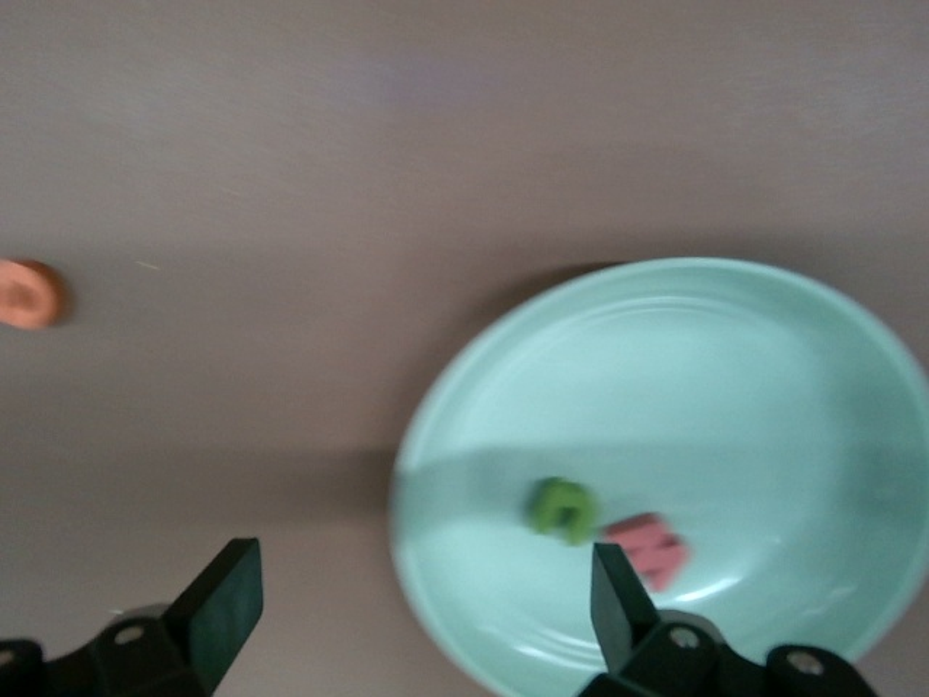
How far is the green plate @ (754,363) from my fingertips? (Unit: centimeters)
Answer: 13.5 centimeters
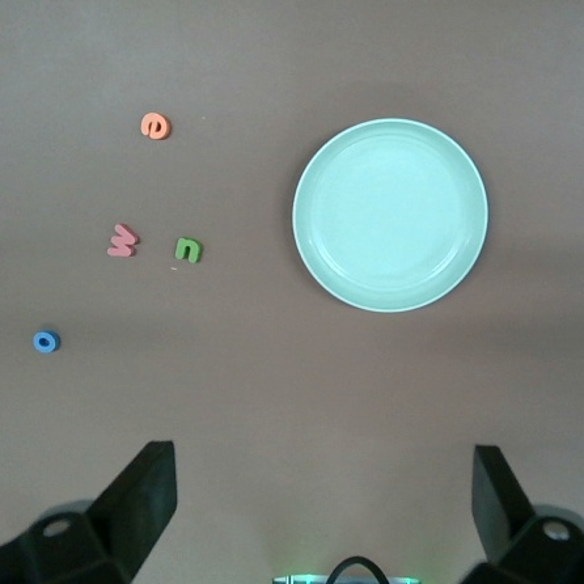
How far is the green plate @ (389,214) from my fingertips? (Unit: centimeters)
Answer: 39.2 centimeters
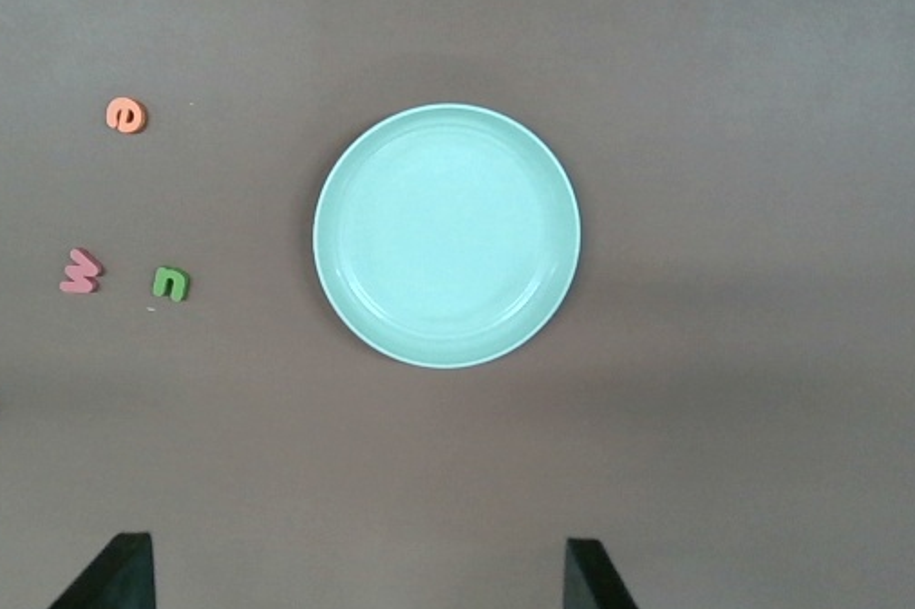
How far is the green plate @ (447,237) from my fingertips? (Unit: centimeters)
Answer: 39.3 centimeters
